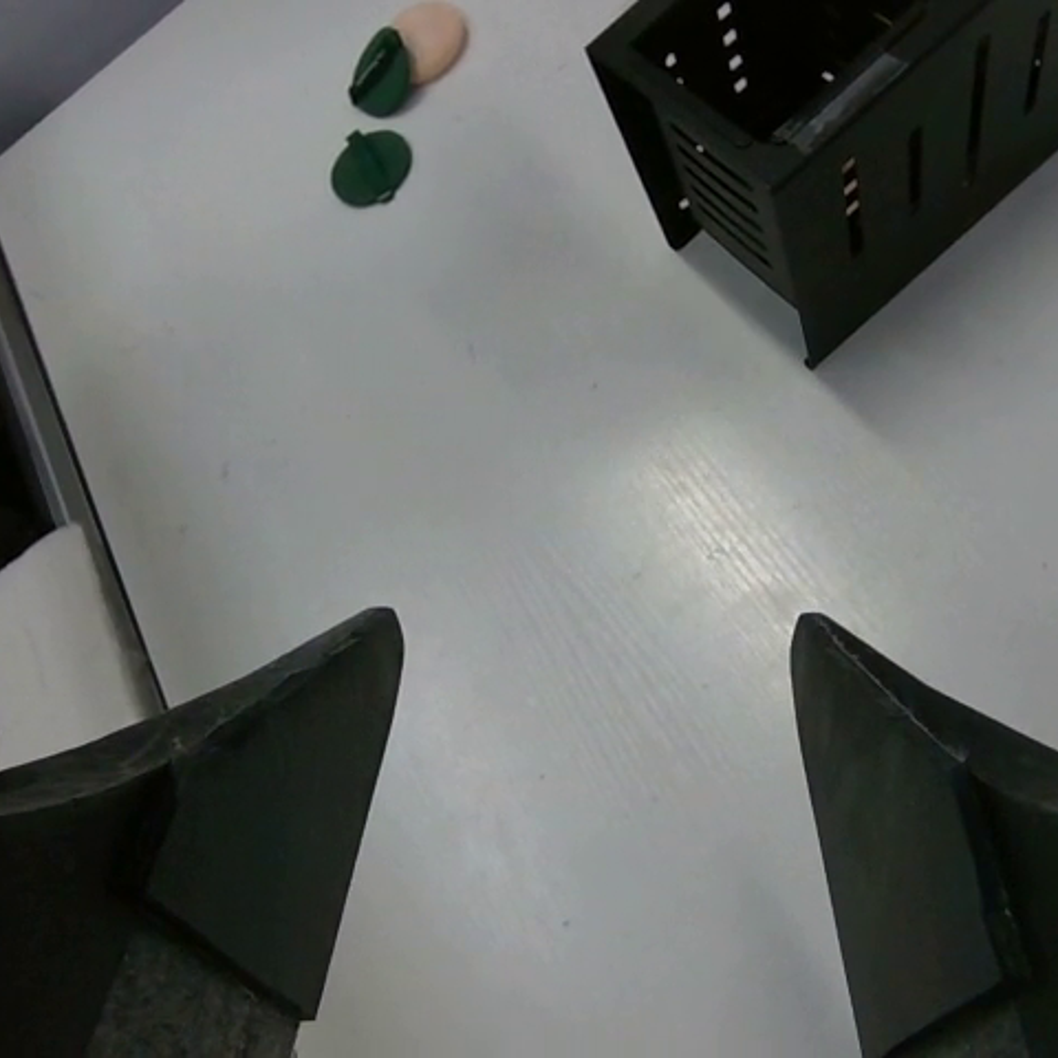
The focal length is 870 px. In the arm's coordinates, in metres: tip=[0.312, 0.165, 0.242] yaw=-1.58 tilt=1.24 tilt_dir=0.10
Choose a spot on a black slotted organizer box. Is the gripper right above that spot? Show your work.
Black slotted organizer box: pixel (834, 137)
Spot straight below the gripper: (770, 754)
Error right in the picture ≈ 0.048 m
Error up in the picture ≈ 0.183 m
Picture right, in the arm's axes = (cos(yaw), sin(yaw)) = (cos(-1.58), sin(-1.58)) = (-0.009, -1.000)
Picture up, in the arm's axes = (-sin(yaw), cos(yaw)) = (1.000, -0.009)
Move = error right × picture right + error up × picture up = 0.048 × (-0.009, -1.000) + 0.183 × (1.000, -0.009) = (0.183, -0.050) m
Target = tip + move = (0.312, 0.165) + (0.183, -0.050) = (0.495, 0.115) m
Distance to move = √(0.183² + (-0.050)²) = 0.190 m
Lined up (within 0.02 m)? 0.190 ≥ 0.02, so no
